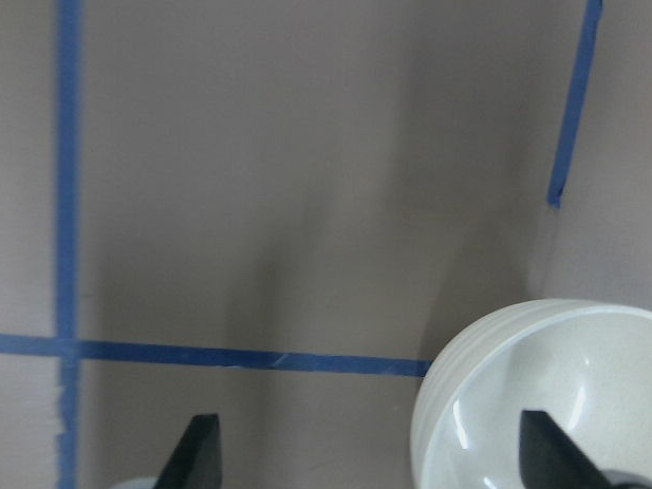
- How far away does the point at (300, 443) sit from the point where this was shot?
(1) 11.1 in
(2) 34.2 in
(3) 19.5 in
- (1) 11.1 in
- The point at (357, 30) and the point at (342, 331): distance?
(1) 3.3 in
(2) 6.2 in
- (2) 6.2 in
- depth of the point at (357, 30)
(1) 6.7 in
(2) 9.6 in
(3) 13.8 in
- (2) 9.6 in
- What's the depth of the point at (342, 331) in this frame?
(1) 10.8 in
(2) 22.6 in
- (1) 10.8 in
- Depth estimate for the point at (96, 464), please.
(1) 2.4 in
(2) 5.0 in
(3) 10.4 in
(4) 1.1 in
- (3) 10.4 in
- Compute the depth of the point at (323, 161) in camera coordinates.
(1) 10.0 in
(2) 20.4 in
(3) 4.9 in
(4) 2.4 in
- (1) 10.0 in
